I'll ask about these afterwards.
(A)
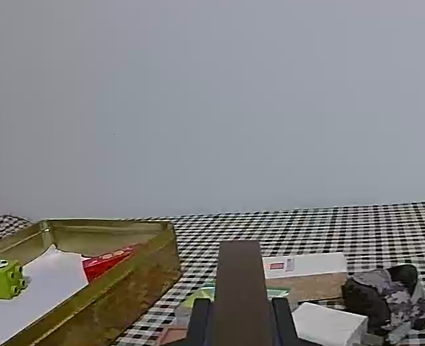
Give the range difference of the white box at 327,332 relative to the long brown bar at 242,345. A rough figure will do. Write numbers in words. twelve centimetres
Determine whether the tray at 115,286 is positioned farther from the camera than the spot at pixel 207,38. no
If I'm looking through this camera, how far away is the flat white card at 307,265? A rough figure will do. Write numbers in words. thirty centimetres
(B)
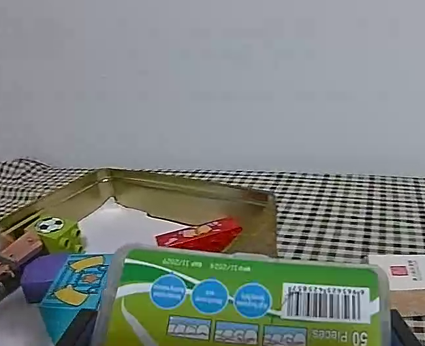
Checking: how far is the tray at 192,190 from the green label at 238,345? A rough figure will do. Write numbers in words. twenty-five centimetres
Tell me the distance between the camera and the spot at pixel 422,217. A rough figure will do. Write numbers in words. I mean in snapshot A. forty-three centimetres
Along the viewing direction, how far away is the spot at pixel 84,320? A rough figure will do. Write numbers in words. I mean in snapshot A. twenty-four centimetres
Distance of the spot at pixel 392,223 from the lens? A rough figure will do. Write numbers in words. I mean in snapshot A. forty-three centimetres
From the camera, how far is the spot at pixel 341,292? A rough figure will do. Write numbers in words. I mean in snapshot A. twenty-eight centimetres
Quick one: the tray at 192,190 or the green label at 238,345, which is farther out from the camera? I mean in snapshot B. the tray
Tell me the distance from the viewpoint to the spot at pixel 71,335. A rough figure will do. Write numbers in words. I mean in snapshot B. nine centimetres
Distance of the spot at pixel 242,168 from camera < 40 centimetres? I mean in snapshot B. no
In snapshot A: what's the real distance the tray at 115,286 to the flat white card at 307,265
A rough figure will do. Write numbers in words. fourteen centimetres
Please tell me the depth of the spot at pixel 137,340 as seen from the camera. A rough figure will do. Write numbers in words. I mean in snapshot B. nine centimetres
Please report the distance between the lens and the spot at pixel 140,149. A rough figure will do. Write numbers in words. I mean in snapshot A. fifty-six centimetres
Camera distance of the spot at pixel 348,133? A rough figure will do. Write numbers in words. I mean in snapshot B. forty-six centimetres
